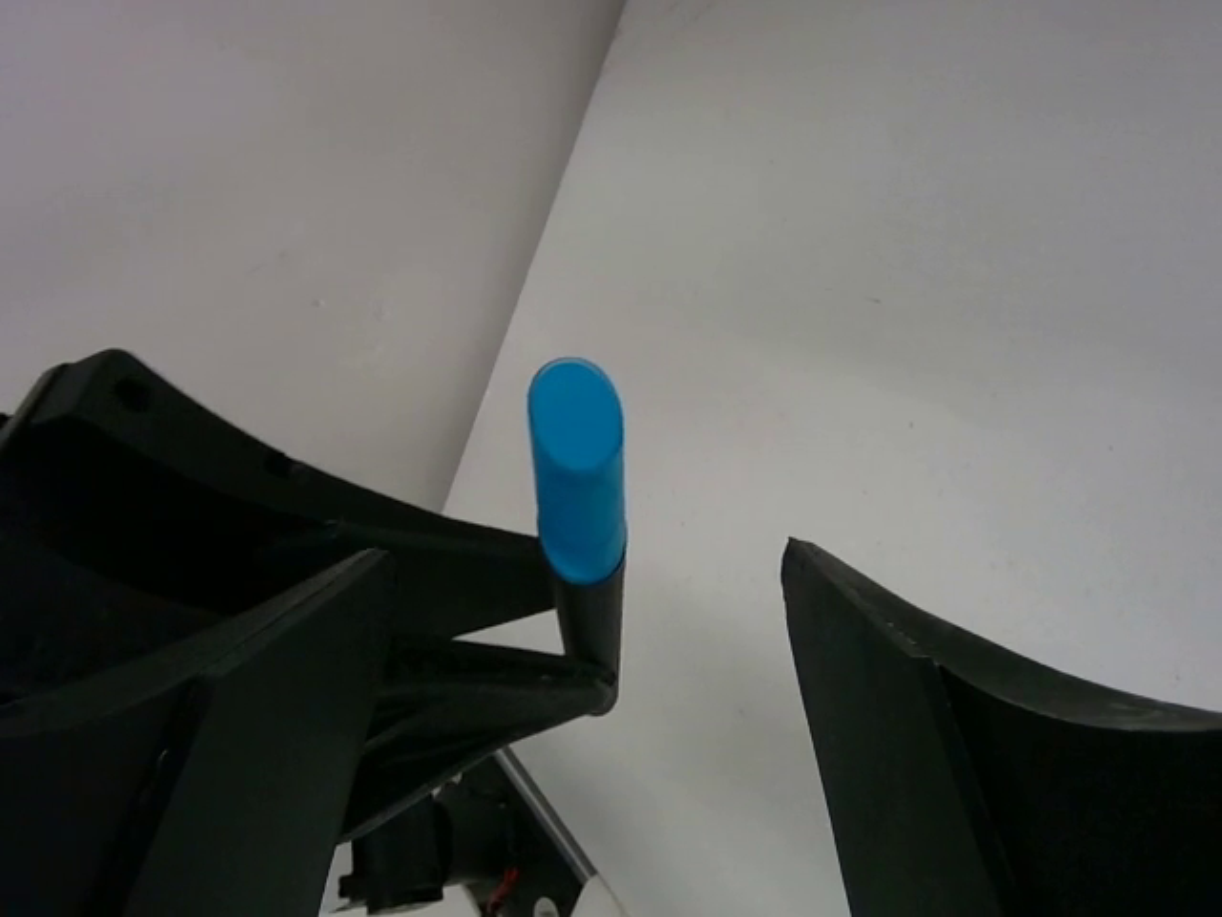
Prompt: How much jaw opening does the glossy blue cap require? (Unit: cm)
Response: 1.5 cm.

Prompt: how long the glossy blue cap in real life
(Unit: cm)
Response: 4.2 cm.

